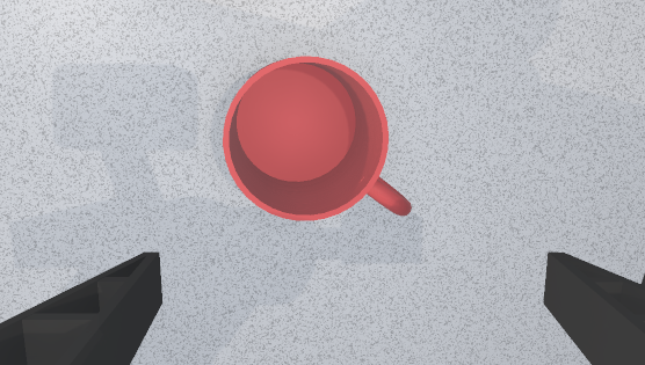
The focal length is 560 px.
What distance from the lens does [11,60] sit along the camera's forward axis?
335 millimetres

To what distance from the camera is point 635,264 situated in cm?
40.9

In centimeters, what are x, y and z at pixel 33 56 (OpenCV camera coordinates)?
(-17.8, -7.8, 33.6)

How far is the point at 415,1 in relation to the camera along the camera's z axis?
353 mm

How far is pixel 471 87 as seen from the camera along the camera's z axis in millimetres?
369

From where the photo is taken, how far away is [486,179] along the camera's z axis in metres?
0.383

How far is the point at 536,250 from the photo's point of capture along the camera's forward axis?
1.307ft

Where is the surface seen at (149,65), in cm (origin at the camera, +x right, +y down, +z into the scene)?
(-10.9, -7.4, 34.4)

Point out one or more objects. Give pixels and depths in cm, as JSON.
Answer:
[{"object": "mug", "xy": [309, 140], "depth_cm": 36.1}]

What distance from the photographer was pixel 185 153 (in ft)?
1.174

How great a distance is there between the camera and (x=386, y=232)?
0.384m
